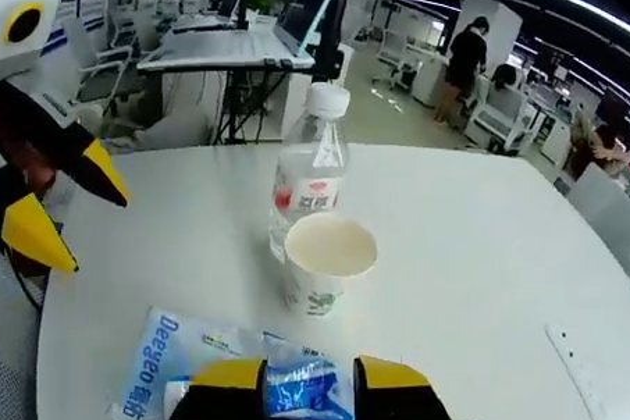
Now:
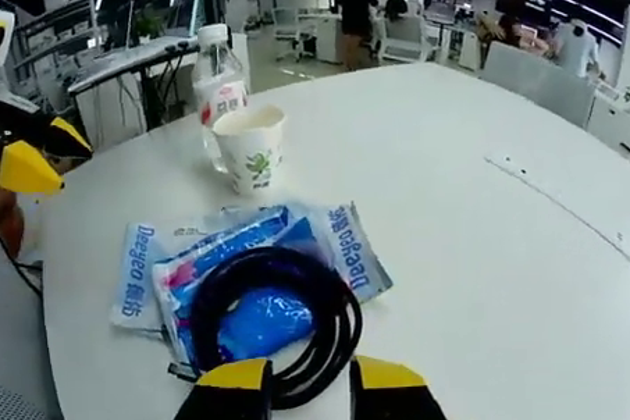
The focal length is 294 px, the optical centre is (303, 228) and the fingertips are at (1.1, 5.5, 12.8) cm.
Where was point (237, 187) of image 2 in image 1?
[290, 302]
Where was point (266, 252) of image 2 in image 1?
out of view
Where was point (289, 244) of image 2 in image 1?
out of view
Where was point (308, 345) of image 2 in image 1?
out of view
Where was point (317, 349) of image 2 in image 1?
out of view
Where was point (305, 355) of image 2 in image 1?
out of view
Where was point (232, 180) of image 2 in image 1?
[287, 294]
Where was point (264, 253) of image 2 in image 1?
out of view
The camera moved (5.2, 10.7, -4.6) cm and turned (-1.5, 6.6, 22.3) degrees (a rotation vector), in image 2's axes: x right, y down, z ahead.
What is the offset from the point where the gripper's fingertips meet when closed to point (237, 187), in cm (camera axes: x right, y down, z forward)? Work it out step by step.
In image 1: (290, 302)
Lens distortion: small
Corrected for the turn = (290, 302) rotated by (1.5, -6.6, -22.3) degrees = (285, 300)
Parallax in y = 300 - 187 = 113 px
Pixels from centre = 300 - 228 = 72 px
Depth = (focal length * move down - pixels from centre * move ahead) / parallax = (294 * 10.7 - 72 * (-4.6)) / 113 = (3145.8 - (-331.2)) / 113 = 3477 / 113 = 30.8 cm
Right of the camera ~ -7.1 cm
Down from the camera ~ -4.5 cm
Offset = (right, down, depth) - fingertips = (-7.1, -4.5, 30.8) - (1.1, 5.5, 12.8) = (-8.2, -10.0, 18.0) cm
Between the fingers? no
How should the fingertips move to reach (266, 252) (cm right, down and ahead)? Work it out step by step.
In image 1: out of view, so can't triangulate
Depth by eye ~ 21.1 cm
Right of the camera = (x - centre x) * depth / focal length = (266 - 303) * 21.1 / 294 = -2.7 cm
Down from the camera = (y - centre y) * depth / focal length = (252 - 228) * 21.1 / 294 = 1.7 cm
Offset = (right, down, depth) - fingertips = (-2.7, 1.7, 21.1) - (1.1, 5.5, 12.8) = (-3.8, -3.8, 8.3) cm
Between the fingers? no
